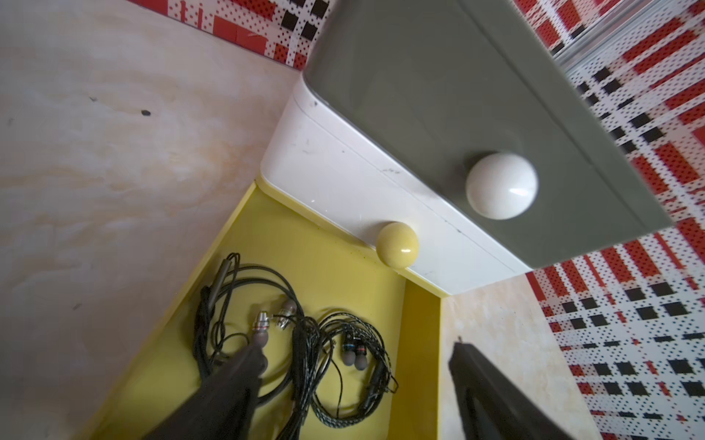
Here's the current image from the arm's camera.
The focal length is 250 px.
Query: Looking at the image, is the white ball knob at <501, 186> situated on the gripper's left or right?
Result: Right.
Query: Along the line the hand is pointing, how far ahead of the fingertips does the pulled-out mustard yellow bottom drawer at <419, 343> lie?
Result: Approximately 9.4 centimetres.
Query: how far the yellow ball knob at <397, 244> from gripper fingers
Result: Approximately 7.4 centimetres.
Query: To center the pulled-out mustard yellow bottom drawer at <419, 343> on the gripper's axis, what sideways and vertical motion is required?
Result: Right by 5.9 centimetres, down by 11.4 centimetres.
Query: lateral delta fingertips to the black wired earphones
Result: Left by 2.6 centimetres.
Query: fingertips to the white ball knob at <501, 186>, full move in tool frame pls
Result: Right by 6.3 centimetres, up by 5.1 centimetres, forward by 4.0 centimetres.
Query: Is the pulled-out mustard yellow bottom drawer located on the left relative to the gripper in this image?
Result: No.
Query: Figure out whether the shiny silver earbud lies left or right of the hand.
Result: Left.
